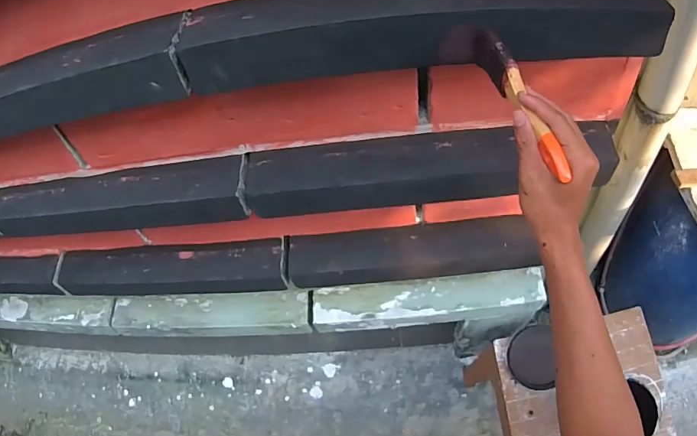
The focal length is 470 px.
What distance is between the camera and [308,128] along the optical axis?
2.323 ft

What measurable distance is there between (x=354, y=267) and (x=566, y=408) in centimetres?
60.4

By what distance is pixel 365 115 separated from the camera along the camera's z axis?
69.1 cm

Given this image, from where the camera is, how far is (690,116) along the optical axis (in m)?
0.975

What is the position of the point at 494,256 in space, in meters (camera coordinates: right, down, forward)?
(0.307, 0.084, 0.955)

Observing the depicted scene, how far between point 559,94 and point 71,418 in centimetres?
194.3

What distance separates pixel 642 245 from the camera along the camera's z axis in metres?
1.121

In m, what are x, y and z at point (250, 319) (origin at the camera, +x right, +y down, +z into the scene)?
(-0.256, 0.265, 1.194)

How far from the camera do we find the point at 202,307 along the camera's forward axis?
1214 millimetres

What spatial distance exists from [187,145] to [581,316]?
61.9cm

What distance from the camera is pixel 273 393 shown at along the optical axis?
61.12 inches

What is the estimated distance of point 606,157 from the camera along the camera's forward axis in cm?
68.0

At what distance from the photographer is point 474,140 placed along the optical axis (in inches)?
28.03

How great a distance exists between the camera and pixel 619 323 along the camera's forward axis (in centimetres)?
110.4

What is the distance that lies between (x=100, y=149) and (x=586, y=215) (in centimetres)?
107.8

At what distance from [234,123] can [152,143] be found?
147 mm

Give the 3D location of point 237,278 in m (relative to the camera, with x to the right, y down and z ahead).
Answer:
(-0.226, 0.124, 0.937)

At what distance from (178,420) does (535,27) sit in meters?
1.640
